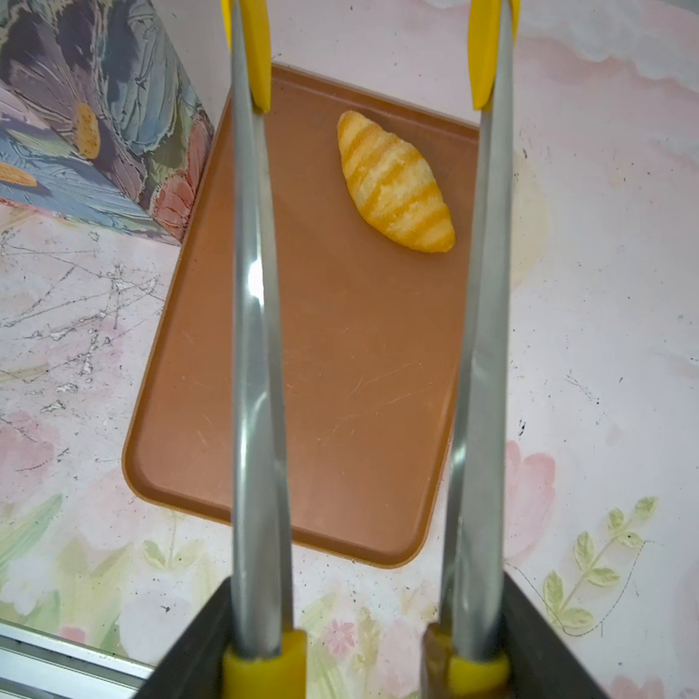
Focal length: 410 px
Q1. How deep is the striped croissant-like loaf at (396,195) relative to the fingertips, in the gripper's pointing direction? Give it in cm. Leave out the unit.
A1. 29.9

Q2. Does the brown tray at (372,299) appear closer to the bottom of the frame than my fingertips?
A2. no

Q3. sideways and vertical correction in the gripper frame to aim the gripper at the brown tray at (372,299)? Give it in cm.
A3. right by 0.8, then down by 3.5

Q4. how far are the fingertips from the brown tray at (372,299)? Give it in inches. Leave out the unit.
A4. 11.8

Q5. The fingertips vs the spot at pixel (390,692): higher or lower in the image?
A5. higher

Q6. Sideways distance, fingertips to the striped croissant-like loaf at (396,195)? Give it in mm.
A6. right by 26

